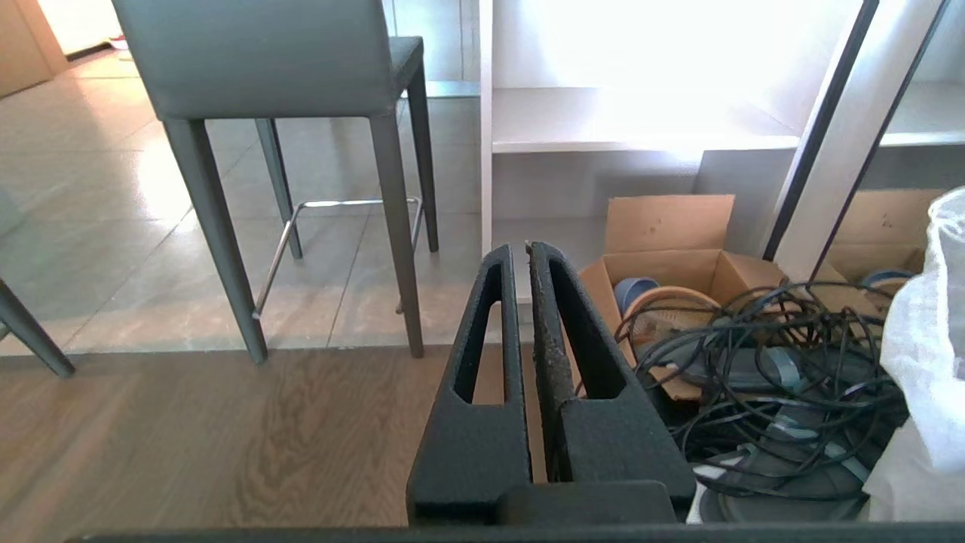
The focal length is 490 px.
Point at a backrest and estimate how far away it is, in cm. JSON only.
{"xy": [246, 59], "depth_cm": 69.3}
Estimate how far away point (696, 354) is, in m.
0.63
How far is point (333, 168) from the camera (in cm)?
182.4
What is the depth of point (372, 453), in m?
0.86
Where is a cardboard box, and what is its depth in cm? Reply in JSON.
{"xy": [665, 228], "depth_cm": 92.0}
